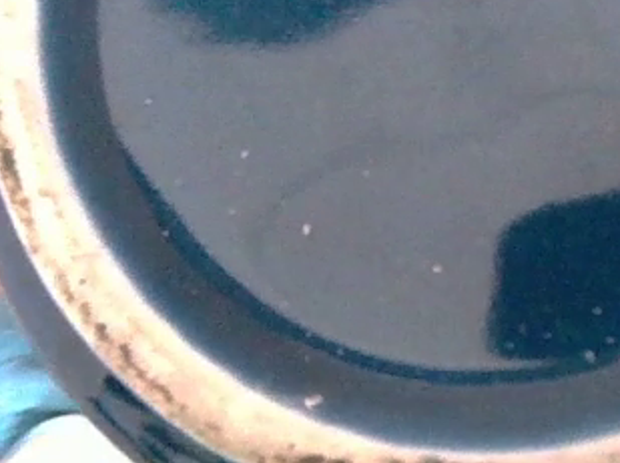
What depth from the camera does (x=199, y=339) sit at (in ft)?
0.17

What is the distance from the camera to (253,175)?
5.5 cm

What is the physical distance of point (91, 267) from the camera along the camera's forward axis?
55 millimetres

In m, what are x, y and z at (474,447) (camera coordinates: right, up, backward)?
(0.010, -0.014, -0.049)

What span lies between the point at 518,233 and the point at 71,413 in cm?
28.4

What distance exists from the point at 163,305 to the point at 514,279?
0.02m

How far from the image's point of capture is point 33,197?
5.7 centimetres

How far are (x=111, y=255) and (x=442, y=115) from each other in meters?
0.03

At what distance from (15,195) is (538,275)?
0.04 meters

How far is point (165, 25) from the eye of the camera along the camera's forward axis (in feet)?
0.19

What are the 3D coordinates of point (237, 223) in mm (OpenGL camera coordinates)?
(-5, 1, -55)

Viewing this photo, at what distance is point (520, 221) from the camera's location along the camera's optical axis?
0.170 feet

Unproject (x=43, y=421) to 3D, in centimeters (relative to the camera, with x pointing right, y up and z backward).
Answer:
(-10.0, -7.2, -31.1)

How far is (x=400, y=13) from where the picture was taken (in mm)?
56

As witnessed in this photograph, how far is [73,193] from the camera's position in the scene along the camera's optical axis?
57 mm

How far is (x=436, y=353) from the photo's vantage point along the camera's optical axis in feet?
0.17
